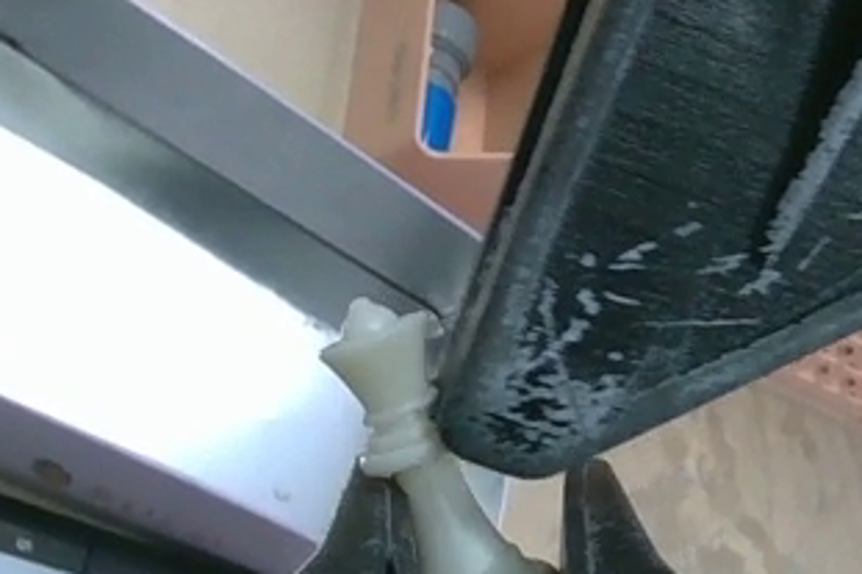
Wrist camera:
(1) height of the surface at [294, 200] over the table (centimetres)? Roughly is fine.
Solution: It's 2 centimeters up.
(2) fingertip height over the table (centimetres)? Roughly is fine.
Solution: The tips are 20 centimeters up.
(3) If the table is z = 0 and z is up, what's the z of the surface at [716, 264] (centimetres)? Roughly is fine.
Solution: It's 25 centimeters up.
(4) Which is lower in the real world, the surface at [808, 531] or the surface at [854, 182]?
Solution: It's the surface at [808, 531].
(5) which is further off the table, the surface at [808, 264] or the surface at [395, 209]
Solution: The surface at [808, 264] is higher.
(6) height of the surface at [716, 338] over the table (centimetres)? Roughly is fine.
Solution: It's 24 centimeters up.
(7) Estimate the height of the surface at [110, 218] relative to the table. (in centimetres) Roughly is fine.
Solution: Its height is 0 centimeters.
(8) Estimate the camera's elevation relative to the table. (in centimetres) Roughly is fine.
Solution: It's 31 centimeters up.
